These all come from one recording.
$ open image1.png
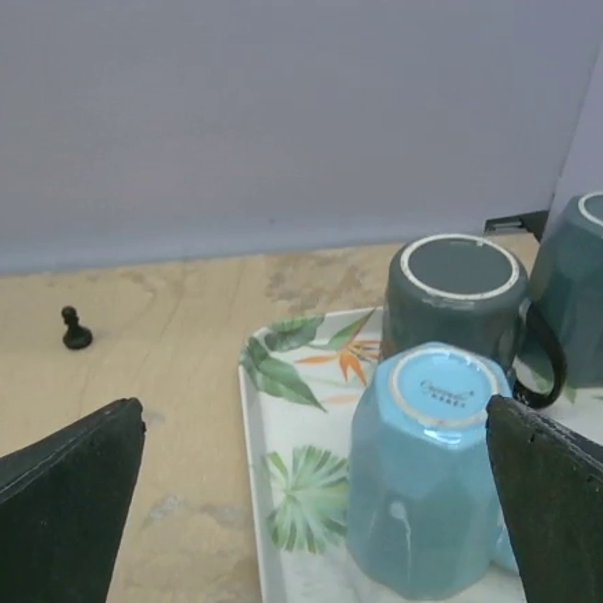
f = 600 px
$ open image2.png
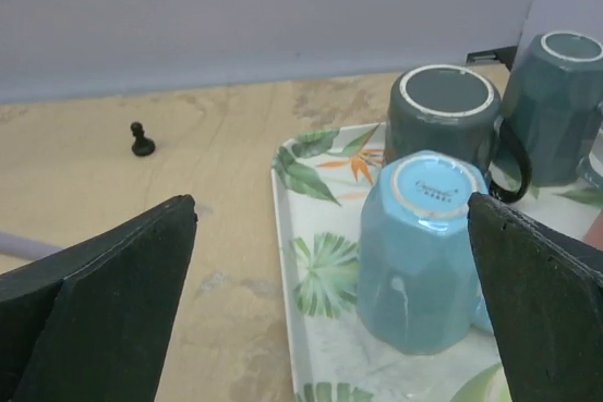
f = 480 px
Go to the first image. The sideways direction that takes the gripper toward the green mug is right.
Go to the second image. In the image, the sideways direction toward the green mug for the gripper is right.
